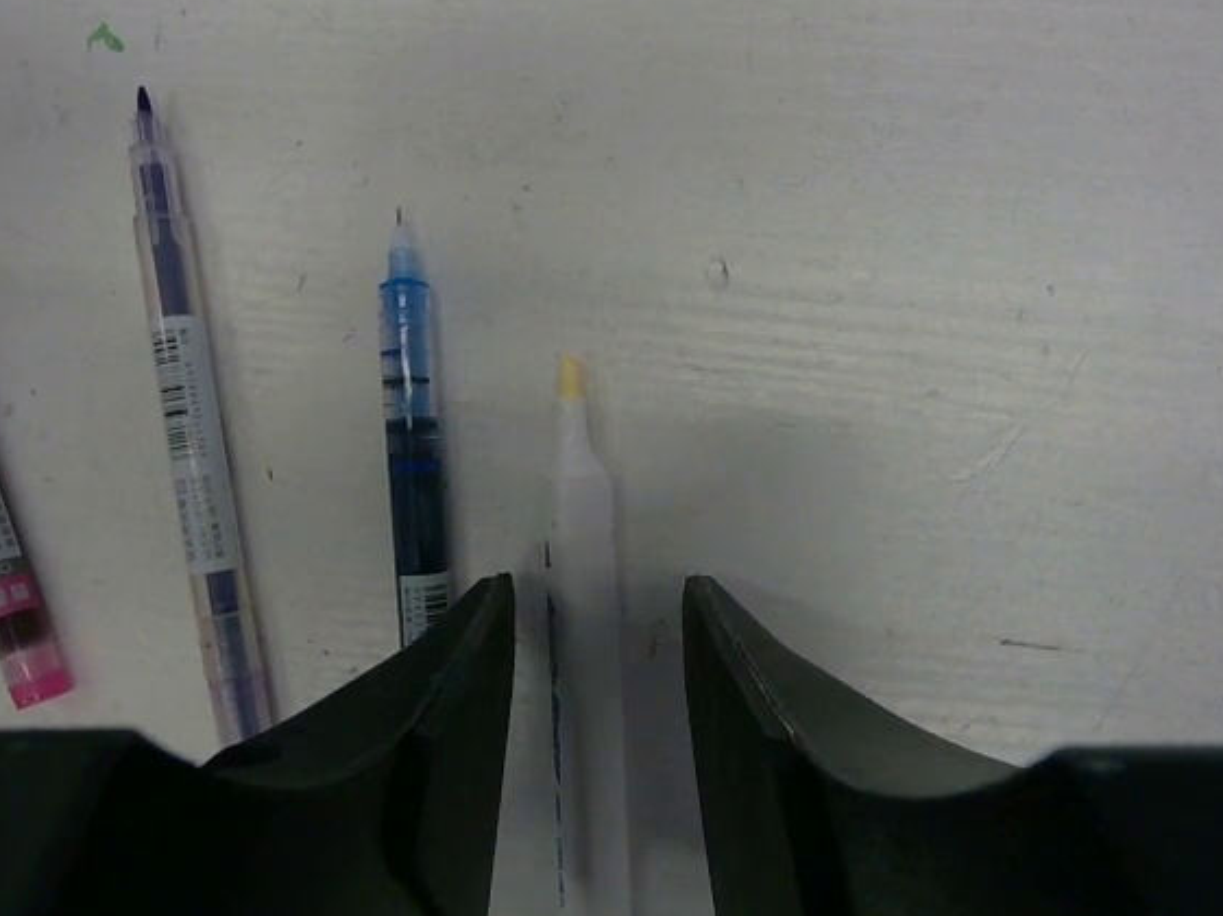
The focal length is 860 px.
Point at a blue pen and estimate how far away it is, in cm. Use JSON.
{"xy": [408, 432], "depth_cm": 15.4}
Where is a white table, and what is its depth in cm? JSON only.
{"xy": [936, 193], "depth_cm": 14.6}
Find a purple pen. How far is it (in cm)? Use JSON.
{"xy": [184, 411], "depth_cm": 16.0}
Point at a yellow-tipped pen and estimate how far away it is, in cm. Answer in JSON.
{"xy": [583, 498], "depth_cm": 15.6}
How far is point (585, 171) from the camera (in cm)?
15.5
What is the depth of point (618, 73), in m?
0.153
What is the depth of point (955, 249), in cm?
14.6
